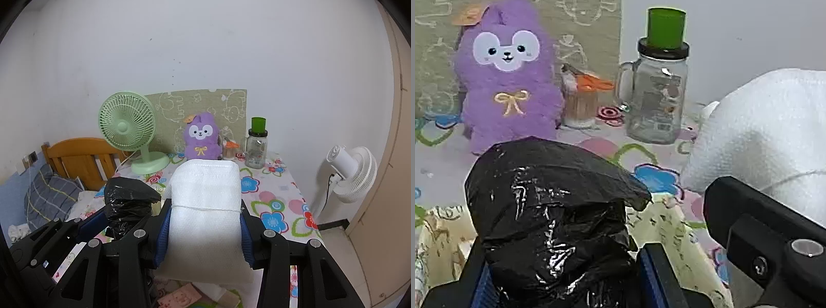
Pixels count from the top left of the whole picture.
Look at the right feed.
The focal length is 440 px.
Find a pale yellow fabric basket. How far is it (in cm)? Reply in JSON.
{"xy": [448, 245], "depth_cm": 32.8}
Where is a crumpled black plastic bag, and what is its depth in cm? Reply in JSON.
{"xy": [561, 266], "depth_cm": 10.0}
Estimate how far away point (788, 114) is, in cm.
11.0
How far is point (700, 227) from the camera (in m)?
0.46
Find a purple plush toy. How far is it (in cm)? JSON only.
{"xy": [508, 75], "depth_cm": 57.0}
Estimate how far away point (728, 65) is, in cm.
75.0
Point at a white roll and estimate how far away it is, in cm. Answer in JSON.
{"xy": [797, 145], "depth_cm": 10.7}
